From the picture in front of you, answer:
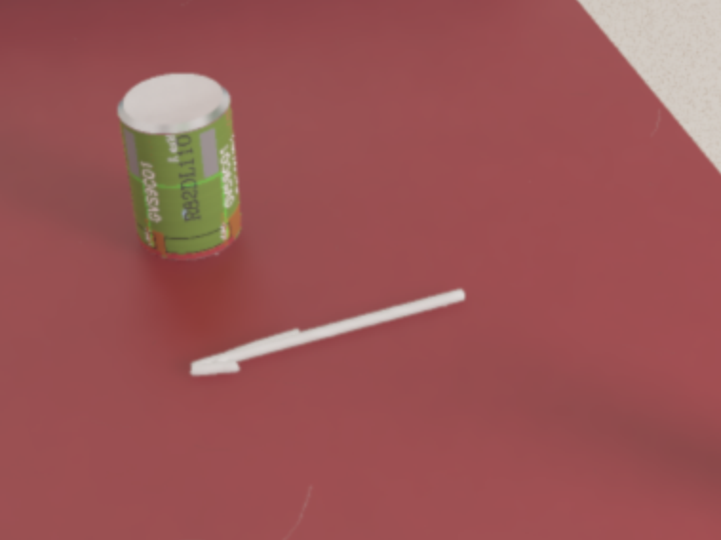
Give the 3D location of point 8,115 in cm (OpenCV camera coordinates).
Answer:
(-29.7, -13.2, 97.1)

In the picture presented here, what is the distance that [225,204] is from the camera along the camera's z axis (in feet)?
2.61

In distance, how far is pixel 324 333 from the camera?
742mm

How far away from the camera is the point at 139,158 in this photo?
29.91 inches

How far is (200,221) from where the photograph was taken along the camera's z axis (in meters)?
0.79

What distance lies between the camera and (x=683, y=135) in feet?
3.02

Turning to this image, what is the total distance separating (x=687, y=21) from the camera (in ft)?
9.34

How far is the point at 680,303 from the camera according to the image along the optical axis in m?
0.77

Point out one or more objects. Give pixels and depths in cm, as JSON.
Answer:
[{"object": "can", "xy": [181, 166], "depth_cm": 75.6}]

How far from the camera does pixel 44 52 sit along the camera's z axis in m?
1.06
